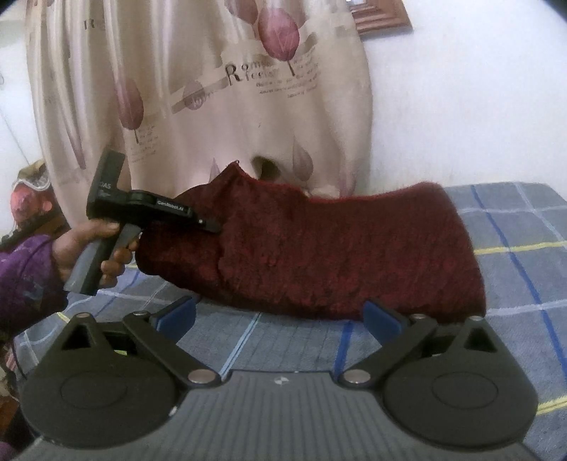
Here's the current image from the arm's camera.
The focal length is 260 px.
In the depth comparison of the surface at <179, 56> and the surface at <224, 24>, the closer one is the surface at <224, 24>.
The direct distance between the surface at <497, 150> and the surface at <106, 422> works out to 57.9 centimeters.
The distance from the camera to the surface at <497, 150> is 34.9 centimeters.
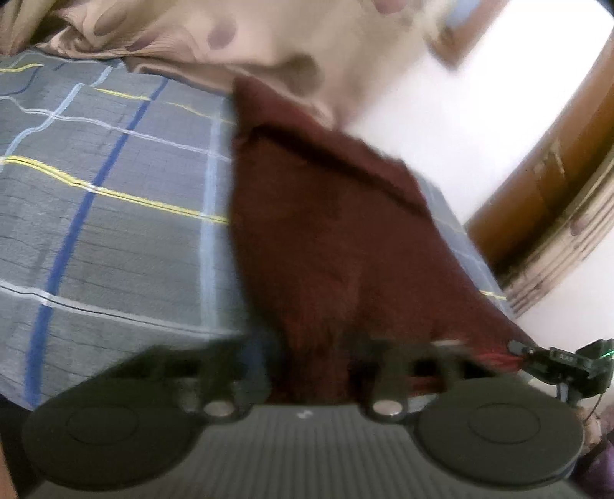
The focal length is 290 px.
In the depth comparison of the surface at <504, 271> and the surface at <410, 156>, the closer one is the surface at <410, 156>.
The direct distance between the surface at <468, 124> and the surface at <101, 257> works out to 90.7 centimeters.
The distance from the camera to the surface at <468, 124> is 69.6 centimeters.
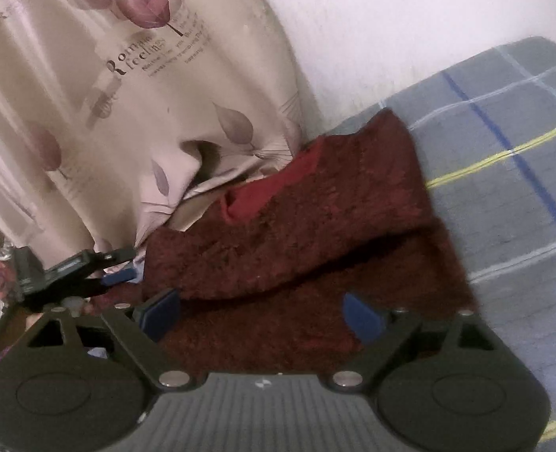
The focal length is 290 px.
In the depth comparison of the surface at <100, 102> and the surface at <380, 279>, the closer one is the surface at <380, 279>.
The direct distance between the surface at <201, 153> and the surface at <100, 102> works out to 27.0 centimeters.
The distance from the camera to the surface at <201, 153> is 53.8 centimeters.
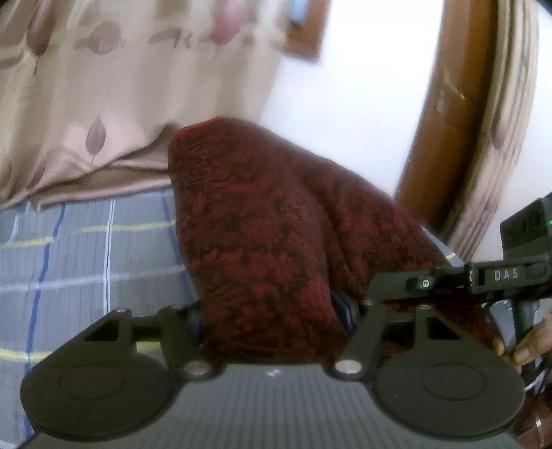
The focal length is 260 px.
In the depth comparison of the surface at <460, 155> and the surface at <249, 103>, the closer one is the surface at <249, 103>.
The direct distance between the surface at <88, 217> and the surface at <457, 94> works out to 112.7 centimeters.
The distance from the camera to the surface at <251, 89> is 51.1 centimeters.
